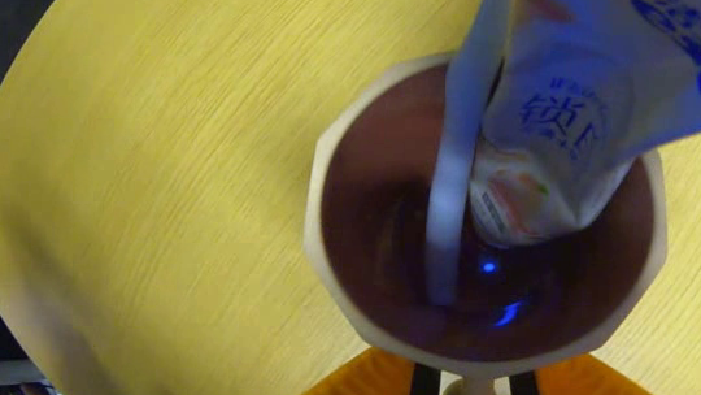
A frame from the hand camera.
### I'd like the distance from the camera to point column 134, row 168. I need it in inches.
10.0 inches

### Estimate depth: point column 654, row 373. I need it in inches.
6.2 inches

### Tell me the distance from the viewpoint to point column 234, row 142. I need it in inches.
9.1 inches

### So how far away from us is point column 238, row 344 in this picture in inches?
8.9 inches

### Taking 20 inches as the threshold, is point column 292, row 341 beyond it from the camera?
no

